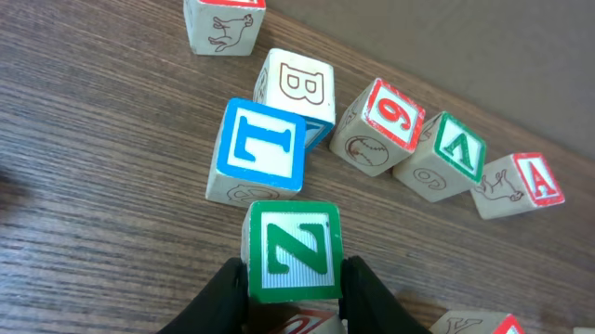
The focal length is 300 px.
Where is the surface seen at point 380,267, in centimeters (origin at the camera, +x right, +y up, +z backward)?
(3.9, -4.7, -14.2)

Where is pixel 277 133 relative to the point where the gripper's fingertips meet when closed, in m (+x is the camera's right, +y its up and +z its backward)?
(-0.006, 0.046, -0.012)

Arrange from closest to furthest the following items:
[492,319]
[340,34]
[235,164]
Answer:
[235,164]
[492,319]
[340,34]

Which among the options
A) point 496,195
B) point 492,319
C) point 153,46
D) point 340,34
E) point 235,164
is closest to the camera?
point 235,164

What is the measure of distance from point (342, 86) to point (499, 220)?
12.9cm

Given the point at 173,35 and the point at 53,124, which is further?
the point at 173,35

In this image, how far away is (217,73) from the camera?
0.150 meters

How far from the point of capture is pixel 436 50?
192 mm

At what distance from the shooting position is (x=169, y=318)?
0.103m

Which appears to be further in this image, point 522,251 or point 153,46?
point 522,251

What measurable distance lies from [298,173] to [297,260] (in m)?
0.029

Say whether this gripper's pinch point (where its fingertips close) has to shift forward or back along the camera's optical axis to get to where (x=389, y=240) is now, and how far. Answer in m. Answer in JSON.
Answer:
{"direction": "forward", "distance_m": 0.054}

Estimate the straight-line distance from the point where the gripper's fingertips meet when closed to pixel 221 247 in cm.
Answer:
3.8

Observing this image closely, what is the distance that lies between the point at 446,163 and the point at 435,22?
0.092 meters

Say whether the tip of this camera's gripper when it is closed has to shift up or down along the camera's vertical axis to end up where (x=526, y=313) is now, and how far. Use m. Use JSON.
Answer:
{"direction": "down", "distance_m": 0.047}

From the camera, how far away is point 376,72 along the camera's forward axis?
0.196 m

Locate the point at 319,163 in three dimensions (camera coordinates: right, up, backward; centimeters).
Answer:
(1.1, 0.2, -15.2)

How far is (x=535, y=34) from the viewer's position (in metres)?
0.173

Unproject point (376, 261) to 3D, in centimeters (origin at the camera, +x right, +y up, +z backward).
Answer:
(3.8, -4.4, -14.3)

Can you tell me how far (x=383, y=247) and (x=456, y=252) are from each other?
48 mm

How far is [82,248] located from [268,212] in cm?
6.7

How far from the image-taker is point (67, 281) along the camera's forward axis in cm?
9.7

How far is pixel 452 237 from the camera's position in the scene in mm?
166

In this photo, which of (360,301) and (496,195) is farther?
(496,195)

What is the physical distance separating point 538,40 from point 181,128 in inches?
8.09

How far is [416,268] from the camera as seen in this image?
0.490 ft

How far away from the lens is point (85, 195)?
108 mm
